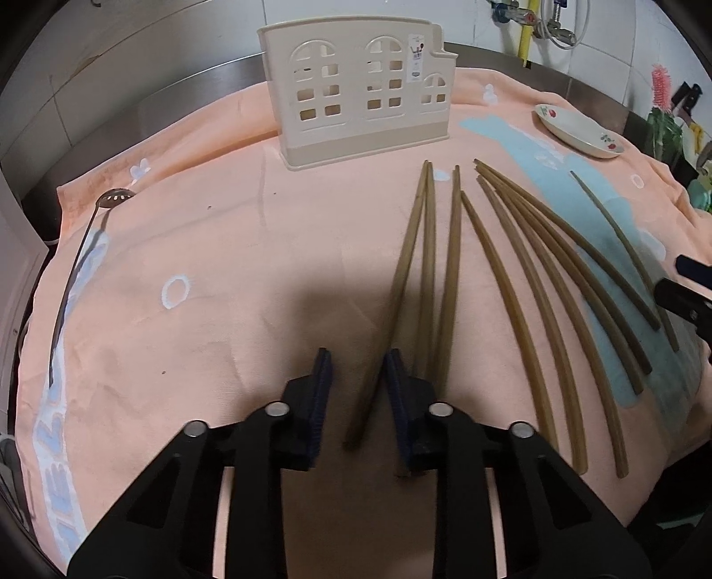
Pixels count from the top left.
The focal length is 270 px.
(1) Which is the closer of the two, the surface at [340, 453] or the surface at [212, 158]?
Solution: The surface at [340, 453]
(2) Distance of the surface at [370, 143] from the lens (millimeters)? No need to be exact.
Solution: 241 millimetres
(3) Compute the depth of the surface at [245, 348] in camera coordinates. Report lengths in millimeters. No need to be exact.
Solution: 132 millimetres
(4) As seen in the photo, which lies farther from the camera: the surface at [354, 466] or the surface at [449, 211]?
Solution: The surface at [449, 211]
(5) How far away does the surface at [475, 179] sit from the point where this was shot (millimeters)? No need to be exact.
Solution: 221 millimetres
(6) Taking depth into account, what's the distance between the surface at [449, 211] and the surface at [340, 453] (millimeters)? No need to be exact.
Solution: 173 millimetres
